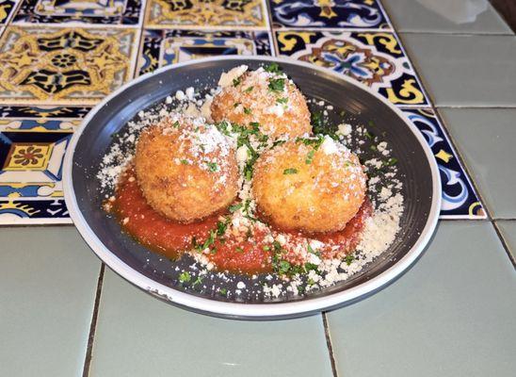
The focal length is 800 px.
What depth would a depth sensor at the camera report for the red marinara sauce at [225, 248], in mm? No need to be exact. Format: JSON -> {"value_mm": 445}
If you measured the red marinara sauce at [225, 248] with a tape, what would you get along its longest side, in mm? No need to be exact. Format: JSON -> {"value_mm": 139}
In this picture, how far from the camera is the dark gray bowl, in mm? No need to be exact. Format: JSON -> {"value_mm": 430}
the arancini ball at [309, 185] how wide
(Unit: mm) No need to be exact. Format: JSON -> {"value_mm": 64}
